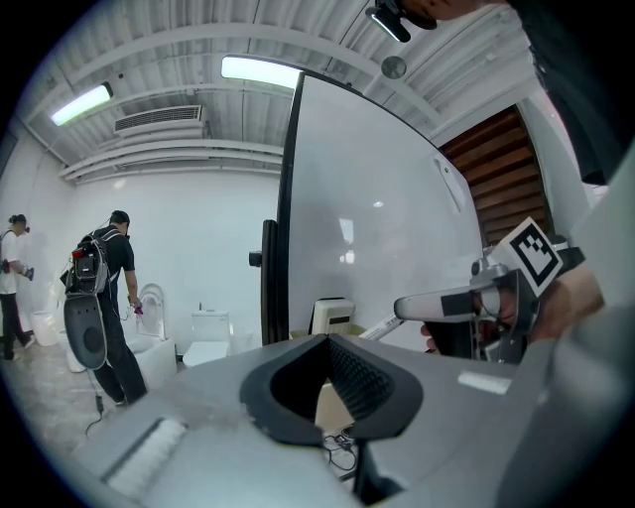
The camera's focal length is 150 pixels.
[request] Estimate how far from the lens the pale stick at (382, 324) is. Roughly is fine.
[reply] 16 cm.
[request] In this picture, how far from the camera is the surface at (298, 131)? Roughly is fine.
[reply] 26 cm.
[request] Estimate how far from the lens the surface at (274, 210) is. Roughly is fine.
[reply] 183 cm.
